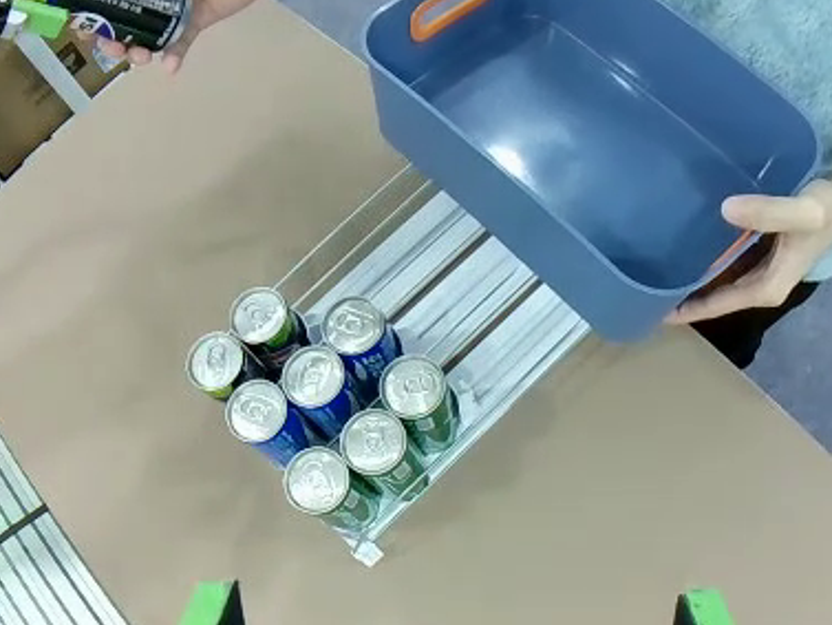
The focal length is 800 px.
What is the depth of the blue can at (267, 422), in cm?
63.4
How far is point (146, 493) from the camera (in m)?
0.762
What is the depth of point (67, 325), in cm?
82.8
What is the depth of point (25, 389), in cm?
81.1
